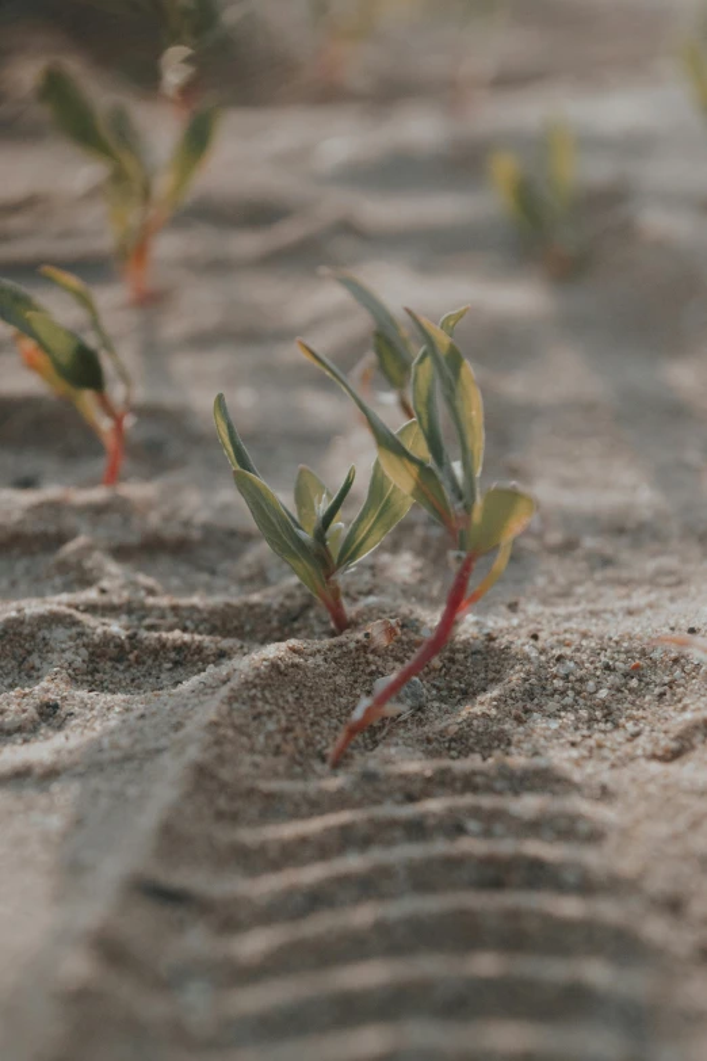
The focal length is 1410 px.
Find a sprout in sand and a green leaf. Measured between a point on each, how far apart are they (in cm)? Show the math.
Sprout in sand: pixel (438, 493), depth ≈ 22.2 cm
Green leaf: pixel (458, 401), depth ≈ 22.1 cm
Difference across the image ≈ 1.5 cm
Depth difference = 22.2 - 22.1 = 0.1 cm
Straight-line distance = sqrt(difference across the image^2 + depth difference^2) = sqrt(1.5^2 + 0.1^2) = 1.5 cm
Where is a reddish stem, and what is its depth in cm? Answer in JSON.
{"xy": [413, 664], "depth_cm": 22.1}
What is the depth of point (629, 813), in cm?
20.5
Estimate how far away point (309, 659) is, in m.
0.237
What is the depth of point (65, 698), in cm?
23.6
